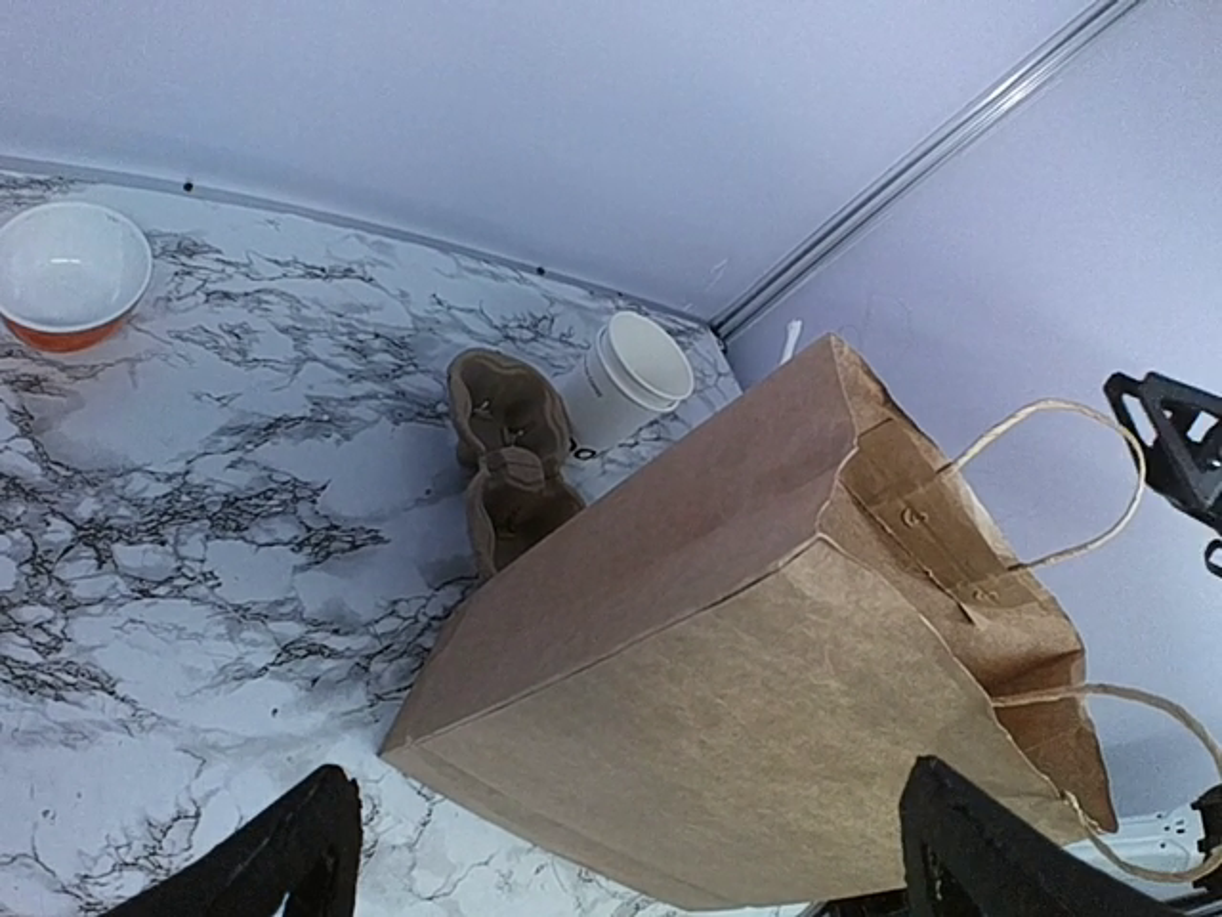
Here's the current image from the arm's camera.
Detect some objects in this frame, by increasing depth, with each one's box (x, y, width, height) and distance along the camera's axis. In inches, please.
- white paper cup: [558, 311, 137, 149], 19.0 in
- cardboard cup holder: [449, 350, 135, 231], 21.0 in

